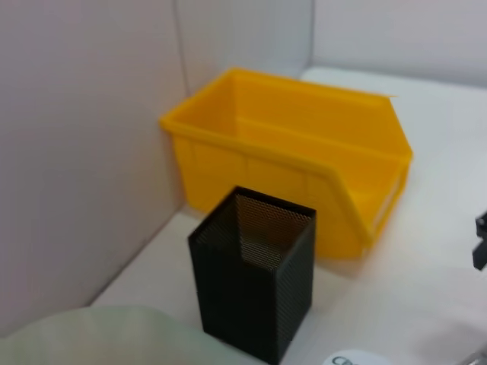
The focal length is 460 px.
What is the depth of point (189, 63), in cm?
48.4
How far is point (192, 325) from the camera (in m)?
0.41
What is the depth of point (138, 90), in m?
0.42
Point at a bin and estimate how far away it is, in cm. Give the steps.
Position in the image: (325, 148)
Endpoints: (173, 143), (404, 186)
Apparent span = √((404 - 173)² + (186 - 143)²) = 235 px
Real span ≈ 24.4 cm
Depth = focal length · real span / apparent span = 460 · 24.4 / 235 = 47.8 cm
